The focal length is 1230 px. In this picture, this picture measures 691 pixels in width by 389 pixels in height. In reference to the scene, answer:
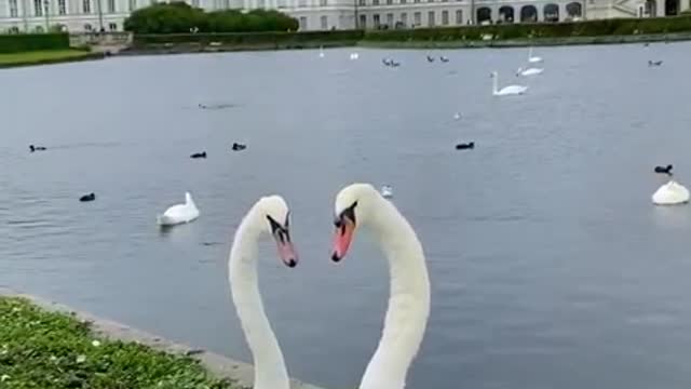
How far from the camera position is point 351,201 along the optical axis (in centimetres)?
495

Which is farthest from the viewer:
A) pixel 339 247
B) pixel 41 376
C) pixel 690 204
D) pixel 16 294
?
pixel 690 204

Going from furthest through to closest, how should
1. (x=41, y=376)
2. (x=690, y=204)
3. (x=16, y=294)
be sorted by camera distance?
(x=690, y=204) → (x=16, y=294) → (x=41, y=376)

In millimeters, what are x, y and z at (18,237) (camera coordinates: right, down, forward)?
(-4739, 619, 17828)

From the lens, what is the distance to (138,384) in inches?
293

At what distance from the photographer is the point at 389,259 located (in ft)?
16.7

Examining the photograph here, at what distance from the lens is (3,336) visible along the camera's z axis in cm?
855

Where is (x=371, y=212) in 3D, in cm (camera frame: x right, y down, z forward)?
(11, 7, 497)

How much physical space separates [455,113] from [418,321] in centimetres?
2983

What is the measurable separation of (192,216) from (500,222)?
15.1ft

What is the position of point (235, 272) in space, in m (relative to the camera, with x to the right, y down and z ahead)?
(-0.50, 0.36, 5.58)

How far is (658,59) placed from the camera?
56750mm

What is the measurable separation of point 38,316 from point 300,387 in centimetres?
265

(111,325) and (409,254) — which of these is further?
(111,325)

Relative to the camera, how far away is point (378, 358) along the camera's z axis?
16.6 ft

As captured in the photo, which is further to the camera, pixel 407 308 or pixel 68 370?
pixel 68 370

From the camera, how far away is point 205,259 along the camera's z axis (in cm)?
1512

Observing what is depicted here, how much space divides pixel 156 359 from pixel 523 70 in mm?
45269

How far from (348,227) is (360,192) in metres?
0.15

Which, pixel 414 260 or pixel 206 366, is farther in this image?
pixel 206 366

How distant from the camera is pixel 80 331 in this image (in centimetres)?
908

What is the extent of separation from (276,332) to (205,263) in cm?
371

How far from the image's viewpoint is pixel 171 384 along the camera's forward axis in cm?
744
